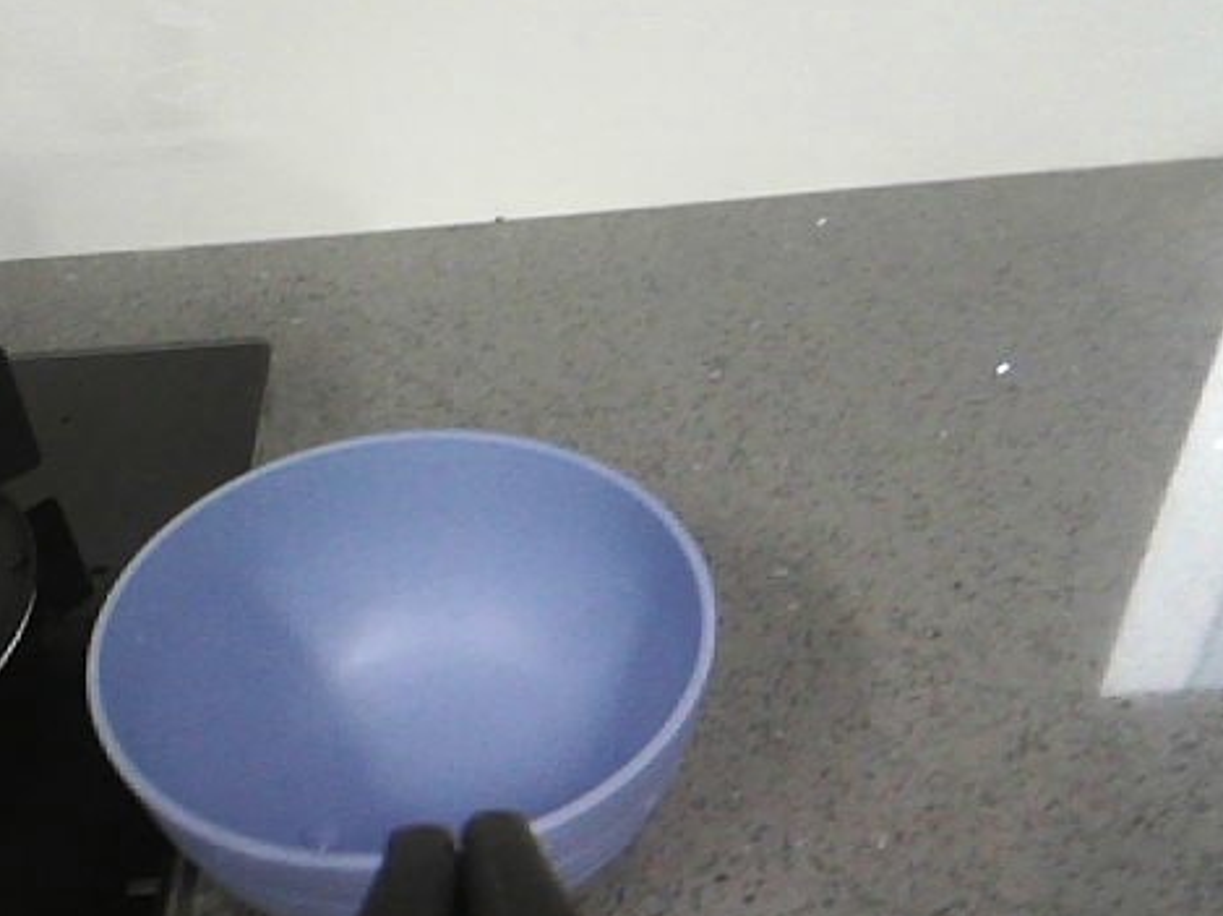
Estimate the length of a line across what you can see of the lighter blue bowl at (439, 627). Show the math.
Physical span ≈ 14.2 cm
Edge pixels: (101, 733), (712, 612)
Span in pixels = √((712 - 101)² + (733 - 612)²) = 623 px
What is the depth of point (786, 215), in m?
0.595
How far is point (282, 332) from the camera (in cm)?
55.5
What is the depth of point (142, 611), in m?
0.330
